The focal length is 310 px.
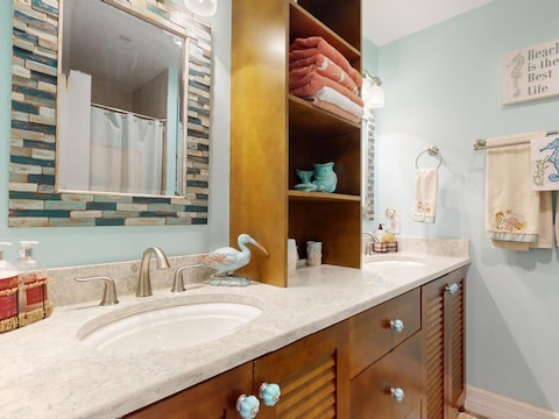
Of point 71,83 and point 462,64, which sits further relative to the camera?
point 462,64

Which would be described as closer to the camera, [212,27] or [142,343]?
[142,343]

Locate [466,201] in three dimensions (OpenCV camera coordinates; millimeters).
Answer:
(1150, -47, 1901)

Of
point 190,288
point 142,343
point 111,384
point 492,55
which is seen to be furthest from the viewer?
point 492,55

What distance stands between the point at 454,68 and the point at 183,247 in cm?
198

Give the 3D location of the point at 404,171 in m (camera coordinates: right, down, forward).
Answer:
(0.87, -0.26, 2.15)

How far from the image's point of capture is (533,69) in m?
1.68

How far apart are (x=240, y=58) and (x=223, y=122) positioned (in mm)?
258

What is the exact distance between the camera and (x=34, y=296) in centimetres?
71

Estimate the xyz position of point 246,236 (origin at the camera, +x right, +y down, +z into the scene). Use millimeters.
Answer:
(-118, 97, 1107)

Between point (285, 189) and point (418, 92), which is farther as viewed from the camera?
point (418, 92)

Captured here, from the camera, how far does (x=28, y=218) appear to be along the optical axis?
2.59 ft

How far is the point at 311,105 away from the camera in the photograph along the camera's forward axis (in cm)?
115

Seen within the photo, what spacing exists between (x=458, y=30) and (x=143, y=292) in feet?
7.57

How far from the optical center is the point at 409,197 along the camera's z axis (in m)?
2.13

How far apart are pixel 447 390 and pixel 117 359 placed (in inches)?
65.3

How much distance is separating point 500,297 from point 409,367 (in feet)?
3.20

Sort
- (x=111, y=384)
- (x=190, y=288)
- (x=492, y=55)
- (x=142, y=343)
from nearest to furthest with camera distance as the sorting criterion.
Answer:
(x=111, y=384) < (x=142, y=343) < (x=190, y=288) < (x=492, y=55)

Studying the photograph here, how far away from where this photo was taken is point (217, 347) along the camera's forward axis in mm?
571

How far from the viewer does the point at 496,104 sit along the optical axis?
181 cm

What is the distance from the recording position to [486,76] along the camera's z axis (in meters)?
1.85

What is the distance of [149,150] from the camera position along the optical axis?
1032mm

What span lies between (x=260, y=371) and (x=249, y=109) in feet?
2.95
